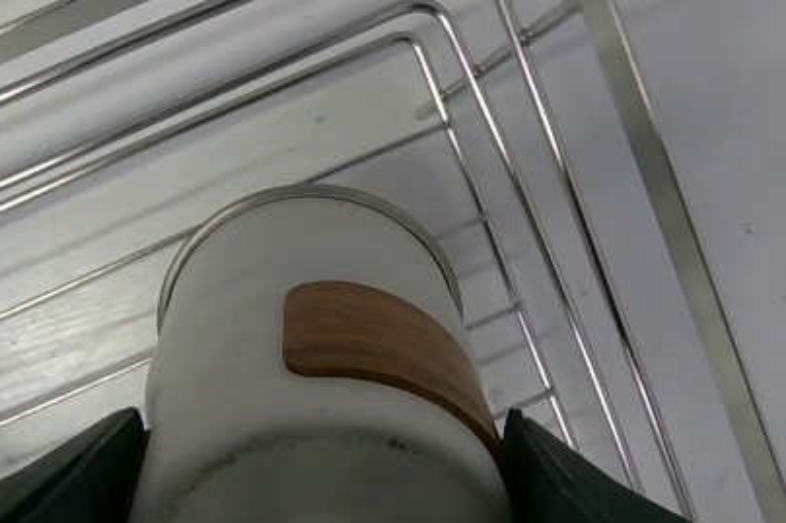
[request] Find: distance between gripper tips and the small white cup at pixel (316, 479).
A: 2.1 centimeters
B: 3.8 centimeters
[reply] B
